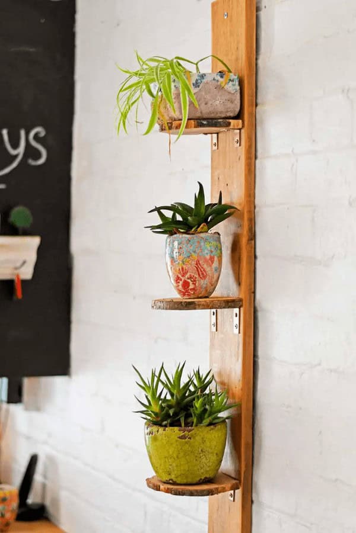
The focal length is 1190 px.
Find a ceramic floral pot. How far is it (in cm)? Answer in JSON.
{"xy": [207, 97], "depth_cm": 229.6}
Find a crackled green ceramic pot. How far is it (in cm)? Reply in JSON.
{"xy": [186, 452], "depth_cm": 223.6}
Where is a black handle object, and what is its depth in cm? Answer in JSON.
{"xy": [24, 495], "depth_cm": 326.2}
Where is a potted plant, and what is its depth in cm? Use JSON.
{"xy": [177, 91], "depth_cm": 227.1}
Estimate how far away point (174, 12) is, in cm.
266.7
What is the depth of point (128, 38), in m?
2.866
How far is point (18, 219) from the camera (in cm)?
299.2
